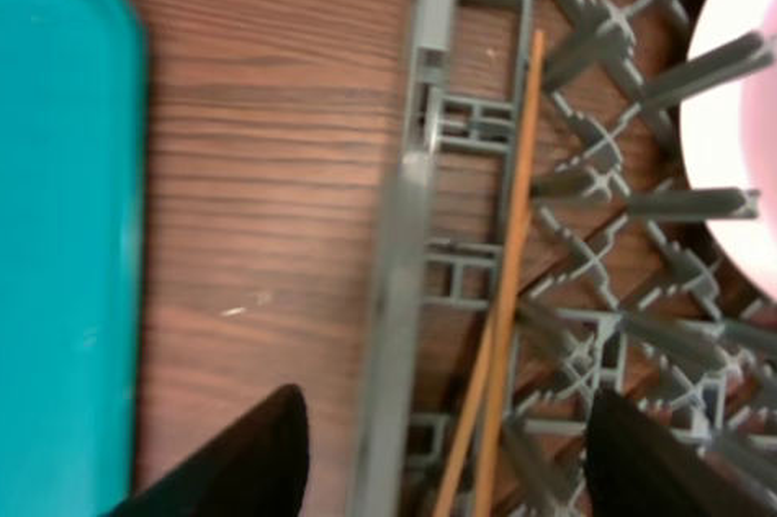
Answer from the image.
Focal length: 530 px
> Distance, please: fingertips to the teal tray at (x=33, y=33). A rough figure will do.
approximately 25 centimetres
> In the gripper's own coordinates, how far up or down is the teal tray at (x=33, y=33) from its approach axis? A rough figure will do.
up by 5 centimetres
